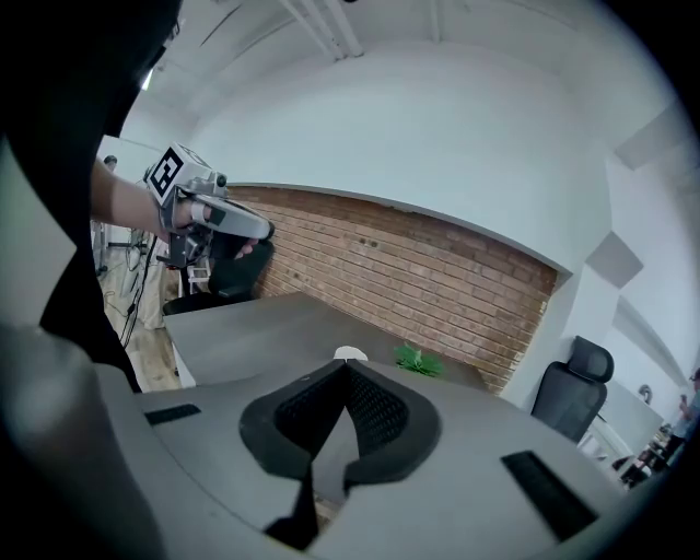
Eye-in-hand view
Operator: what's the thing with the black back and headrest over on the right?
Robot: It's an office chair.
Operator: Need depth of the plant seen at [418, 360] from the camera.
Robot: approx. 46.0 centimetres
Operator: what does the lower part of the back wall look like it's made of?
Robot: reddish-brown brick
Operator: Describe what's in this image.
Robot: A fisheye view past a black gripper shows a grey table with a green plant and a white round object, a person on the left holding a device with a black-and-white marker, a part-brick wall behind, and an office chair on the right.
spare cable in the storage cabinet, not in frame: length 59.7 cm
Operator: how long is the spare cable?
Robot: 59.7 cm
